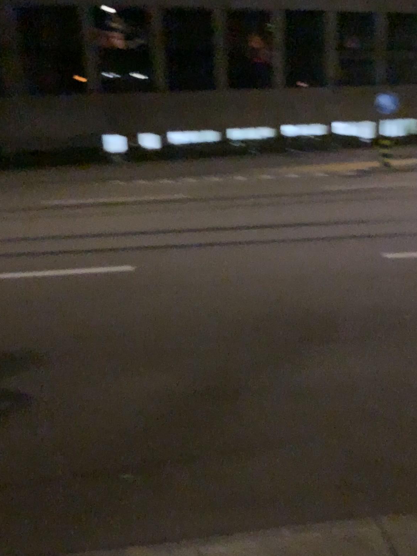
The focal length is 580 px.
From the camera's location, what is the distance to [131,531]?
8.05 ft

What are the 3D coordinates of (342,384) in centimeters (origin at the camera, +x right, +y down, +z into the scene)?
(84, 67, 359)

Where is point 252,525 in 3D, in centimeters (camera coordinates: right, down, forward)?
(18, 105, 243)

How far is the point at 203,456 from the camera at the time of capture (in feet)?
9.74

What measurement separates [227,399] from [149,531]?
1.18 m

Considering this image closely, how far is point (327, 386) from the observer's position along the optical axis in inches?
141

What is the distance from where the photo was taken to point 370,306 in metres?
4.70

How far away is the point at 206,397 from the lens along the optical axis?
3575 mm

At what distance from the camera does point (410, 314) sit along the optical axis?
178 inches

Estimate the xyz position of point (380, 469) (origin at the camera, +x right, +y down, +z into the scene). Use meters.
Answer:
(0.83, 0.92, 2.74)

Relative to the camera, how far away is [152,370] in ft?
13.1

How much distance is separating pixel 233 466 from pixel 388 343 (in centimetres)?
176

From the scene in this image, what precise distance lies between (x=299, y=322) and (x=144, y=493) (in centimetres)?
220

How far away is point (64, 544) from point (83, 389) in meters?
1.46

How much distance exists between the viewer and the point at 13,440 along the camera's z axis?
327cm

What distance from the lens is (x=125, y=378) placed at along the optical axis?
390 centimetres
